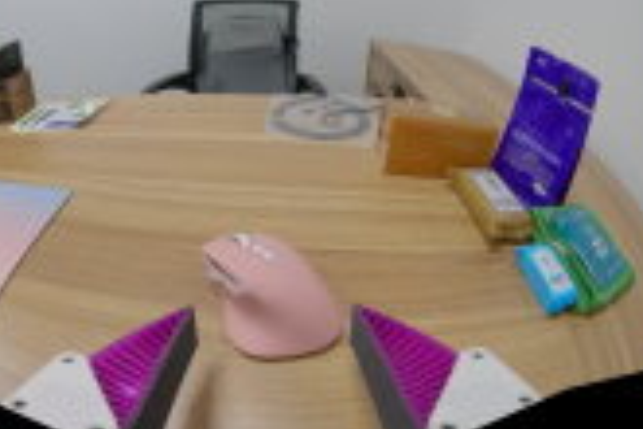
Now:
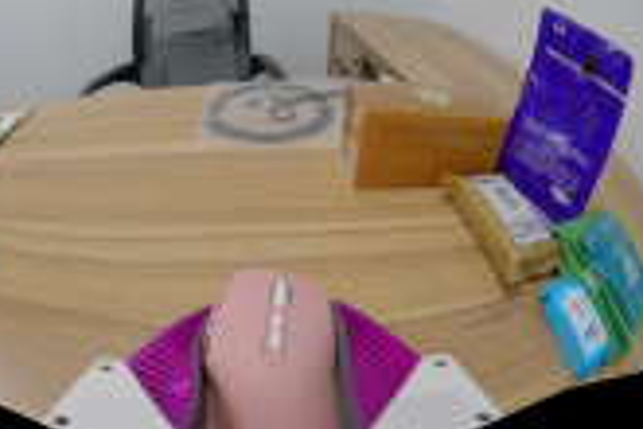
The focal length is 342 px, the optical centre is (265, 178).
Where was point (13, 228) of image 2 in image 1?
[118, 182]
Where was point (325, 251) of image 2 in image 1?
[362, 208]
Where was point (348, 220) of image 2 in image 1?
[378, 192]
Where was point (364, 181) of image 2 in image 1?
[390, 168]
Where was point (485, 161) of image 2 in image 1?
[481, 160]
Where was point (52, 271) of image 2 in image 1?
[160, 209]
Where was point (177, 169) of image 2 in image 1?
[253, 151]
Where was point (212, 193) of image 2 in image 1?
[281, 168]
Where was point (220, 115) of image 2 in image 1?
[282, 117]
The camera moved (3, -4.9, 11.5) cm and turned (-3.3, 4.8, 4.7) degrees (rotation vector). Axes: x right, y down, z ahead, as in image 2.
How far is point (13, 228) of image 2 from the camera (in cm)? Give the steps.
Match in image 1: (118, 182)
Lens distortion: too large to triangulate
Estimated depth ≈ 25.5 cm
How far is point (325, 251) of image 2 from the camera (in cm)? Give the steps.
Match in image 1: (362, 208)
Lens distortion: small
Without the rotation = (362, 208) rotated by (3.3, -4.8, -4.7) degrees = (333, 181)
Parallax in y = 181 - 251 = -70 px
Pixels from centre = 181 - 178 = 3 px
Depth = (focal length * move down - pixels from centre * move ahead) / parallax = (342 * (-4.9) - 3 * 11.5) / (-70) = (-1675.8 - 34.5) / (-70) = -1710.3 / (-70) = 24.4 cm
